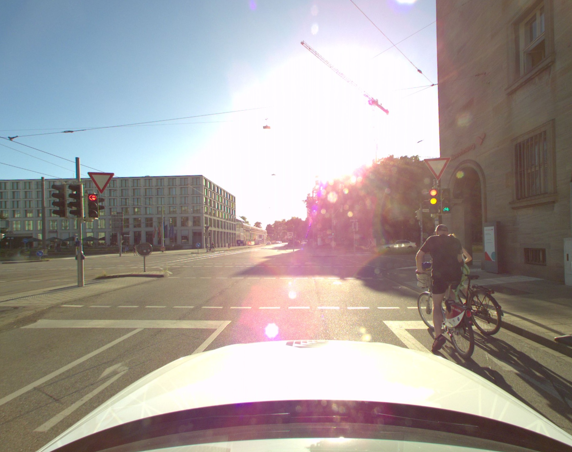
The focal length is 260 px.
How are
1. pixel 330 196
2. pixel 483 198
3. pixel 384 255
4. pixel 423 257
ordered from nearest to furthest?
pixel 423 257
pixel 483 198
pixel 384 255
pixel 330 196

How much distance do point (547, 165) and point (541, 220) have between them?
166 centimetres

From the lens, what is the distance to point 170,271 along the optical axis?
47.7 ft

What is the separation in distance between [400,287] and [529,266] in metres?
4.33

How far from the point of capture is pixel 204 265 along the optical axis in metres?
17.8

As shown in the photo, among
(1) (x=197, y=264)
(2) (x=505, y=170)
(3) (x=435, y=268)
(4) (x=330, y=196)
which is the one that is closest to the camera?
(3) (x=435, y=268)

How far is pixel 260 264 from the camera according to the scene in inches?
710

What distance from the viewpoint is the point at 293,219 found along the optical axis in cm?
7613

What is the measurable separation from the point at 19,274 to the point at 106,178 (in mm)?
10993

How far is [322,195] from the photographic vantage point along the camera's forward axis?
5466 cm

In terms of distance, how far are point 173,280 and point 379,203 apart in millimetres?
36619

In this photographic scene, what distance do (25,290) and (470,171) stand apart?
18767 millimetres

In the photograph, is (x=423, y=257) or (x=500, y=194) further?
(x=500, y=194)

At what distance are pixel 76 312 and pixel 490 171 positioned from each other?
555 inches

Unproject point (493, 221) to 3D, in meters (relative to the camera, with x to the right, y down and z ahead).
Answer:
(7.82, -0.15, 9.40)

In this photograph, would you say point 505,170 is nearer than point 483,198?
Yes

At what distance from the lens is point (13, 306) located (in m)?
6.81

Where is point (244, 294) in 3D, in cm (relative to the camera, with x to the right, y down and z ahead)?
(-124, 203, 787)

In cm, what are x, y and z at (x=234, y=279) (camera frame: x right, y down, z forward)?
(-214, 222, 1103)

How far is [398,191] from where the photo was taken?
41.3m

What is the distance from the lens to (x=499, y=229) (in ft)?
30.2

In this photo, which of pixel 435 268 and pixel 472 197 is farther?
pixel 472 197

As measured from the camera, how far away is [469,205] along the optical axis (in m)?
13.1
